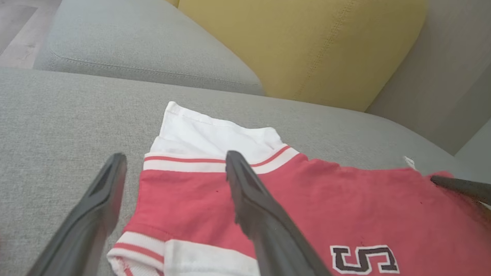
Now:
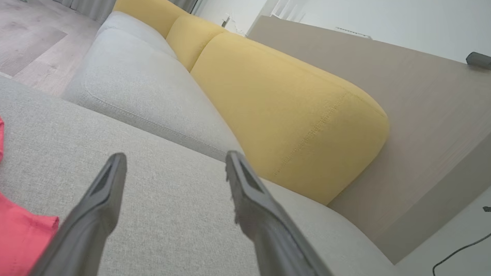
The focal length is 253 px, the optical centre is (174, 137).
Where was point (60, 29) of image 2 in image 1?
[28, 5]
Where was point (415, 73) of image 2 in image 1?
out of view
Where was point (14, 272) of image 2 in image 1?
out of view
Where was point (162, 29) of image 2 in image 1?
out of view
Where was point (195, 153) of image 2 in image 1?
[197, 90]
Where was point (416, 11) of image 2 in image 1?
out of view
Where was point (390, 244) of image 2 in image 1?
[446, 138]
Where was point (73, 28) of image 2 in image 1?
out of view
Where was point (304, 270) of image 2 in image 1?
on the gripper
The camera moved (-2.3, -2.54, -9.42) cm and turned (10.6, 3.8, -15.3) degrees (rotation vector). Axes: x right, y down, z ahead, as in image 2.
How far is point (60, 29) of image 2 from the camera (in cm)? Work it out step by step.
Match in image 1: (28, 5)
Lens distortion: small
With the camera's turn undone = (28, 5) rotated by (-10.6, -3.8, 15.3) degrees = (52, 23)
Parallax in x = 52 - 60 = -8 px, too small to triangulate
Estimated depth ≈ 215.0 cm
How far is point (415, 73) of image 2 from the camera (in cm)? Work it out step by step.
Match in image 1: out of view, so can't triangulate
Estimated depth ≈ 79.9 cm
